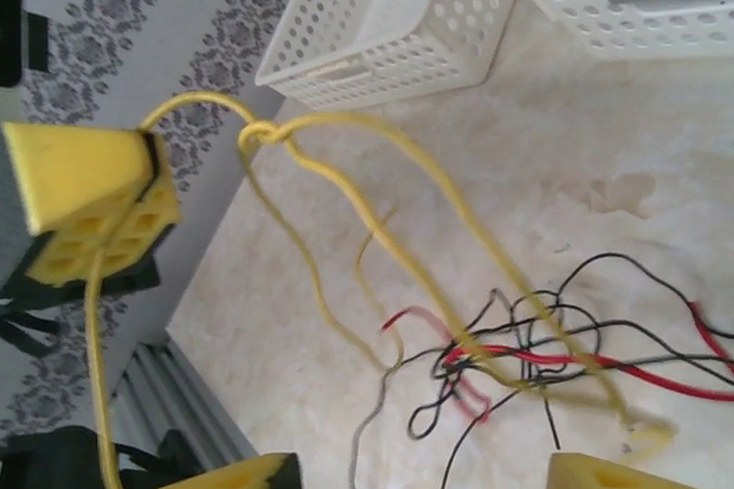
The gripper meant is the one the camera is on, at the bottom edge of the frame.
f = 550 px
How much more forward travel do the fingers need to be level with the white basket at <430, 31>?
34.3 centimetres
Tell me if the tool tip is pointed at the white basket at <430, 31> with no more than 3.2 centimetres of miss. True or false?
false
